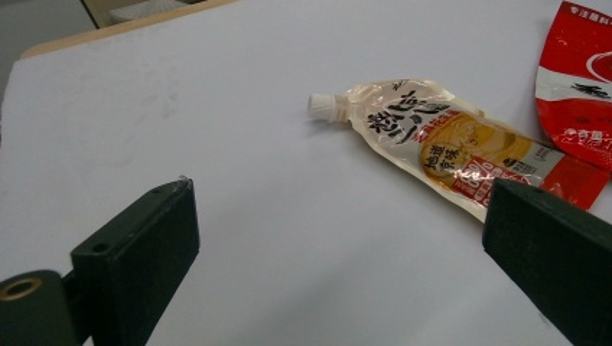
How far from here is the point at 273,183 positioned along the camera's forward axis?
19.5 cm

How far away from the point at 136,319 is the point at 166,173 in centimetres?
15.7

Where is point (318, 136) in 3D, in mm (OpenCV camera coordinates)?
(9, -25, 222)

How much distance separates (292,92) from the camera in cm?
25.8

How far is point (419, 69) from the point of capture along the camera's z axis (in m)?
0.270

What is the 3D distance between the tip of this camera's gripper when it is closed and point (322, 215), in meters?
0.068

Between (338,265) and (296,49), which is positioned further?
(296,49)

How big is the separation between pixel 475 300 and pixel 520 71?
0.211 metres

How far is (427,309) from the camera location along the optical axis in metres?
0.141

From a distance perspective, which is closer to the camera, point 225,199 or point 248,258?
point 248,258

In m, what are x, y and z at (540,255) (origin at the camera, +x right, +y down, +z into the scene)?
(0.056, 0.020, 0.074)

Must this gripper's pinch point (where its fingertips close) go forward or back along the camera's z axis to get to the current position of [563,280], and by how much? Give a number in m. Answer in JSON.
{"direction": "back", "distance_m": 0.044}

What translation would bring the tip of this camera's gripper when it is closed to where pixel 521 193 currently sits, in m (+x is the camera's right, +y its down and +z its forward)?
(0.045, -0.001, -0.032)

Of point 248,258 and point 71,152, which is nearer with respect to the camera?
point 248,258

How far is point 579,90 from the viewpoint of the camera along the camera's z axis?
0.752 ft

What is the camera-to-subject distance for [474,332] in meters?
0.134

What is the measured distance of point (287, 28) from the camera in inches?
13.31

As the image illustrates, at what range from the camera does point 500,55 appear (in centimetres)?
27.7

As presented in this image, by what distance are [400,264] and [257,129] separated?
0.136m

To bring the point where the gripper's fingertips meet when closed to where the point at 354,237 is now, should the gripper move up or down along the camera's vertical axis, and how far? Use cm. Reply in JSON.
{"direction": "down", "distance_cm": 2.8}

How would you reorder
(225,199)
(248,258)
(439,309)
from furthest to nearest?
(225,199) > (248,258) > (439,309)

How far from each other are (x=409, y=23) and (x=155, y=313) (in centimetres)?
35.0

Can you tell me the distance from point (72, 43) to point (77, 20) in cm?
99.1

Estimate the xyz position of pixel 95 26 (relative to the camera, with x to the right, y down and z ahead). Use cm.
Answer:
(-78.9, -55.0, 116.8)

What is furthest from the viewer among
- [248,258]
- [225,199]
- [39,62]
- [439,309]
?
[39,62]

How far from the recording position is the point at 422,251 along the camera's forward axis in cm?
16.0

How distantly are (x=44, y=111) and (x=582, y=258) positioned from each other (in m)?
0.348
